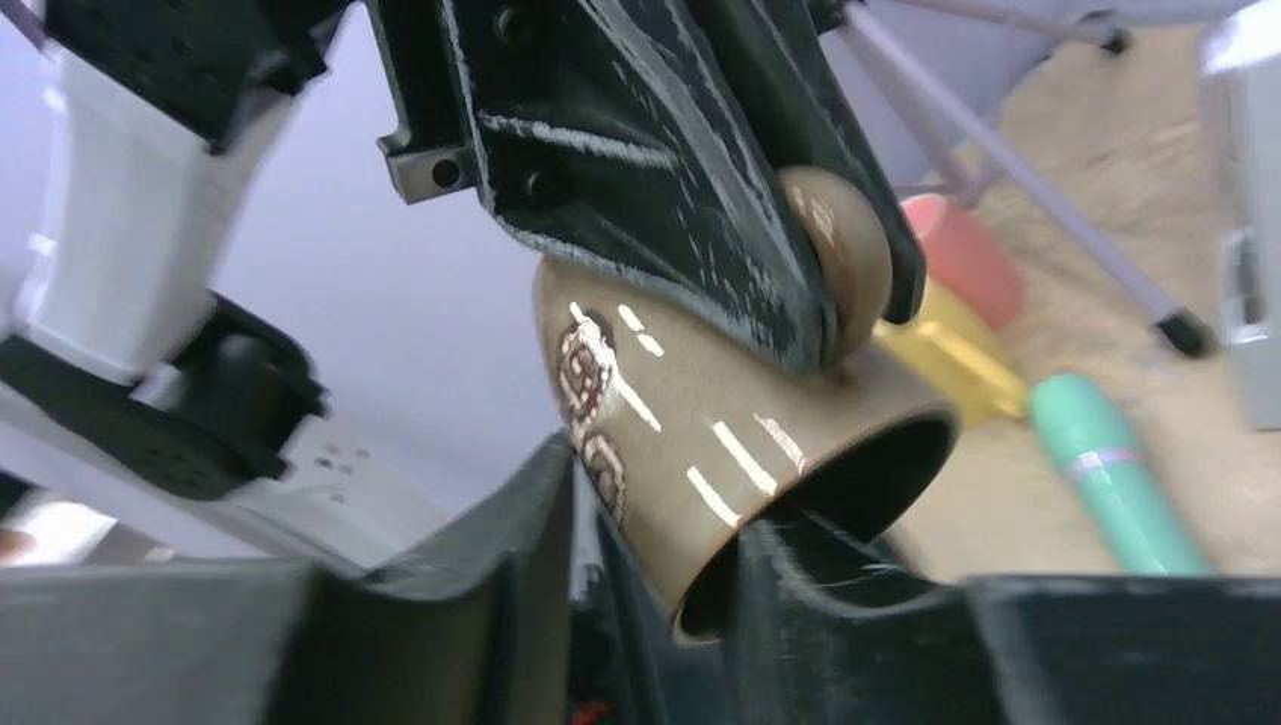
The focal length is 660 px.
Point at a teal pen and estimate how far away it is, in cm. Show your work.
Pixel: (1091, 444)
Edge pixels: (1085, 503), (1145, 465)
Span in pixels = √((1145 - 1085)² + (503 - 465)²) = 71 px
Actual span ≈ 3.5 cm
Depth = focal length × actual span / span in pixels = 660 × 3.5 / 71 = 32.5 cm
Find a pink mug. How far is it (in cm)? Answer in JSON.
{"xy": [972, 265], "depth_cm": 47.5}
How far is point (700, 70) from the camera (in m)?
0.09
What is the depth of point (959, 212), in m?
0.47
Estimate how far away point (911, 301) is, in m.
0.09
